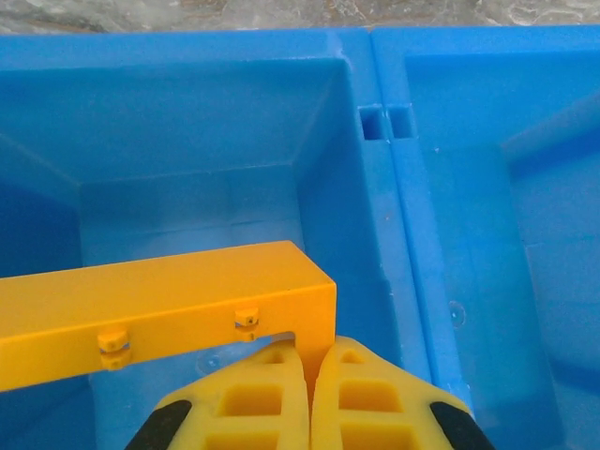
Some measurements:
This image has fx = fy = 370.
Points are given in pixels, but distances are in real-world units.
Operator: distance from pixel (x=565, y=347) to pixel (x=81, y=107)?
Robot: roughly 11.4 in
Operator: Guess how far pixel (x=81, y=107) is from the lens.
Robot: roughly 5.2 in
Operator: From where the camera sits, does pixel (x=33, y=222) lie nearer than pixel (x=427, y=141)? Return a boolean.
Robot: true
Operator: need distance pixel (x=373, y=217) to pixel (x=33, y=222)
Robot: roughly 5.7 in
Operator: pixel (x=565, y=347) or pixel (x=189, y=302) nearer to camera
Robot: pixel (x=189, y=302)
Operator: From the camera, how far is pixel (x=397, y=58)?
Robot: roughly 5.1 in
